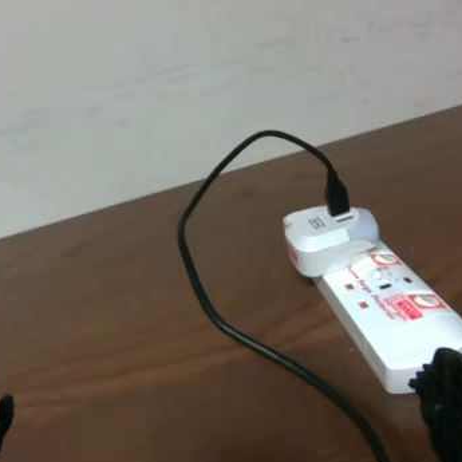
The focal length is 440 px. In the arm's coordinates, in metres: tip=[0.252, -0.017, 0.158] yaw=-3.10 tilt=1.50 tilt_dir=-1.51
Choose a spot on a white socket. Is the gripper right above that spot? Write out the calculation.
White socket: at (394, 311)
Going straight down, the gripper lands: below the picture
Error right in the picture ≈ 0.100 m
Error up in the picture ≈ 0.162 m
Picture right, in the arm's axes = (cos(yaw), sin(yaw)) = (cos(-3.10), sin(-3.10)) = (-0.999, -0.042)
Picture up, in the arm's axes = (-sin(yaw), cos(yaw)) = (0.042, -0.999)
Move = error right × picture right + error up × picture up = 0.100 × (-0.999, -0.042) + 0.162 × (0.042, -0.999) = (-0.093, -0.166) m
Goal = tip + move = (0.252, -0.017) + (-0.093, -0.166) = (0.159, -0.183) m
Distance to move = √((-0.093)² + (-0.166)²) = 0.190 m
Lined up (within 0.02 m)? 0.190 ≥ 0.02, so no
